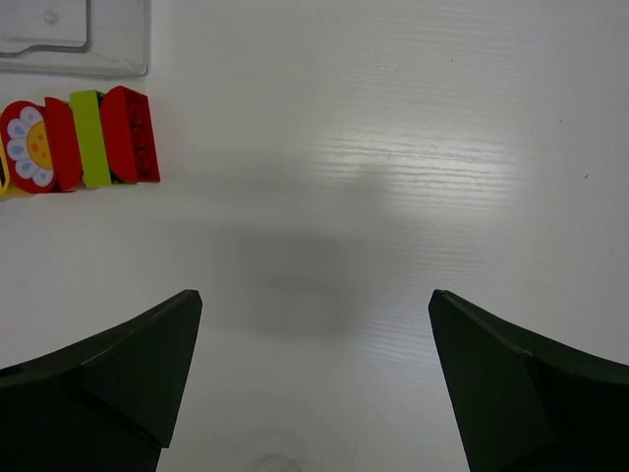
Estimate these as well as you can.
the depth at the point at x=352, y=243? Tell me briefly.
It's about 10.9 inches away.

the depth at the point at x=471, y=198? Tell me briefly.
It's about 10.3 inches away.

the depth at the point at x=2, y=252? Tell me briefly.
It's about 12.3 inches away.

